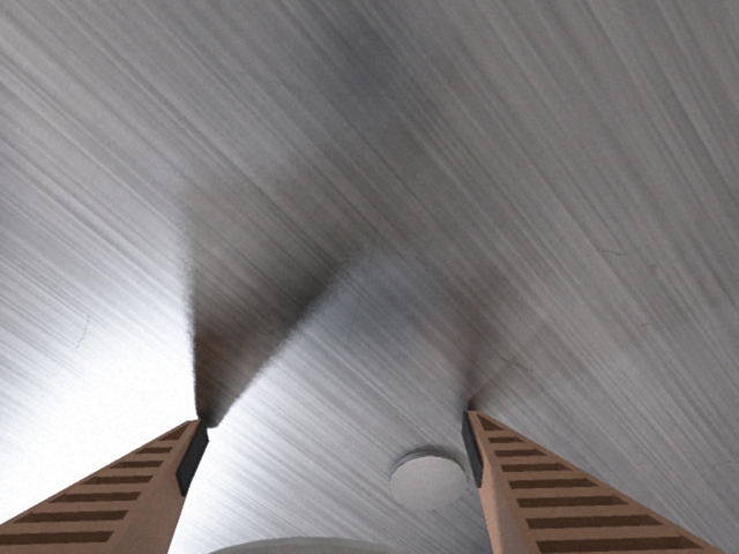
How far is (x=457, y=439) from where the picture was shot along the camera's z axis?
0.390 ft

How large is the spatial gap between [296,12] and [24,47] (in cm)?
4.9

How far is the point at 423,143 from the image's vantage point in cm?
8.5

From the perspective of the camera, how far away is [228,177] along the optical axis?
0.088 metres

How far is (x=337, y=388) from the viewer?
0.111 meters

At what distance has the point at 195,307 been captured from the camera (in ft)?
0.329

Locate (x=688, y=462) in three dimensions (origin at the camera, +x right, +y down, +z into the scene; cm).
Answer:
(9.2, 5.3, 12.4)

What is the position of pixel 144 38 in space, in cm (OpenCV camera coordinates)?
(-4.0, -4.3, 7.7)

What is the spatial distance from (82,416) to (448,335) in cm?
9.8

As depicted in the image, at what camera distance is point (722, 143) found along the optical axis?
86 mm

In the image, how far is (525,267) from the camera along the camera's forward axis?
97 millimetres

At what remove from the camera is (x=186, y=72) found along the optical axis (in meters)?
0.079
